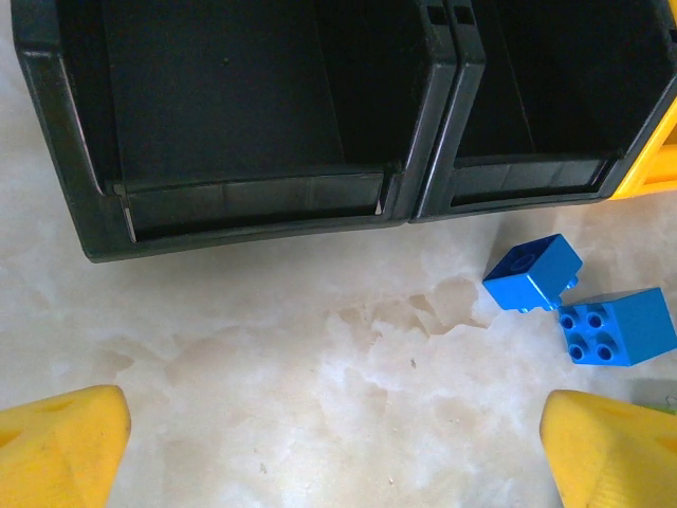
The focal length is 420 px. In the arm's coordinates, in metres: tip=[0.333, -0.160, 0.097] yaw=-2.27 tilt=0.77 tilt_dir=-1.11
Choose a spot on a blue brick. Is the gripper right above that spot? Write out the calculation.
Blue brick: pixel (530, 279)
Spot straight below the gripper: (260, 387)
Offset right in the picture: about 0.113 m
Offset up in the picture: about 0.046 m
Picture right, in the arm's axes = (cos(yaw), sin(yaw)) = (cos(-2.27), sin(-2.27)) = (-0.644, -0.765)
Picture up, in the arm's axes = (-sin(yaw), cos(yaw)) = (0.765, -0.644)
Move = offset right * picture right + offset up * picture up = 0.113 * (-0.644, -0.765) + 0.046 * (0.765, -0.644) = (-0.038, -0.116) m
Target = tip + move = (0.333, -0.160) + (-0.038, -0.116) = (0.295, -0.276) m
Distance to move = sqrt((-0.038)^2 + (-0.116)^2) = 0.122 m
Lined up (within 0.02 m)? 0.122 >= 0.02, so no
